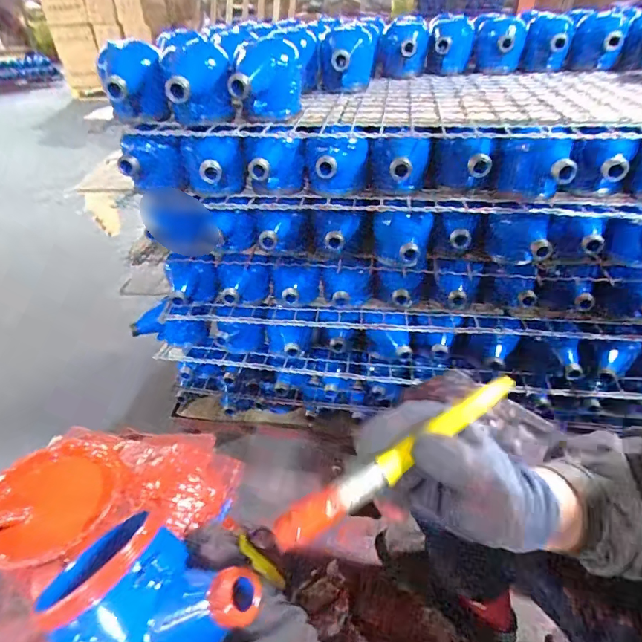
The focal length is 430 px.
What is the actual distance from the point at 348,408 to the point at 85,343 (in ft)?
2.837

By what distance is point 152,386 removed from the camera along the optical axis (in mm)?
1233

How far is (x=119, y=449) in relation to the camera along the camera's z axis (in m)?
0.584

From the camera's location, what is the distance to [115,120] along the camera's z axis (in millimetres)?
568

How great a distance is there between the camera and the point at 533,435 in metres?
0.443

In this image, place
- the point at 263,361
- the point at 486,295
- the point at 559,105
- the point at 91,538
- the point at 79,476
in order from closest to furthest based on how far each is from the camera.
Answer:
the point at 91,538, the point at 79,476, the point at 559,105, the point at 486,295, the point at 263,361

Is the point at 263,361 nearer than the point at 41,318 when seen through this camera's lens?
Yes

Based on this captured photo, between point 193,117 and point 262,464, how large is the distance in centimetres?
67.0

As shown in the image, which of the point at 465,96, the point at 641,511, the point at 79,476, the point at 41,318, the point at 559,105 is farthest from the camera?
the point at 41,318

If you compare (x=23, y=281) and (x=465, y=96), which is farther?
(x=23, y=281)

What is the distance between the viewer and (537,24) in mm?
686

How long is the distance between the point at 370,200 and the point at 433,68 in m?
0.321

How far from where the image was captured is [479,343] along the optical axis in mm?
678

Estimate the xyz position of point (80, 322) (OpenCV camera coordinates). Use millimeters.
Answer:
(-696, 5, 1251)

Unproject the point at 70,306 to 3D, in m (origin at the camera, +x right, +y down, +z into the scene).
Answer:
(-0.729, -0.042, 1.256)

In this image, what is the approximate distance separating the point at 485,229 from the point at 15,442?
1.253 metres

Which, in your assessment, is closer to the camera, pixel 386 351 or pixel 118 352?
pixel 386 351

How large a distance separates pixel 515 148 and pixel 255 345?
498mm

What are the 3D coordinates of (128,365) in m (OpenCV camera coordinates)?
(-0.555, 0.130, 1.248)

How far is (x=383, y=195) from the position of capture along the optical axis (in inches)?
23.23

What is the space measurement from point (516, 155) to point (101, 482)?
2.020 ft

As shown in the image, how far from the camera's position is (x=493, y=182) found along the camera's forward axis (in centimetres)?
56.8

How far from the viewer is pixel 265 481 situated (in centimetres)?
91.4
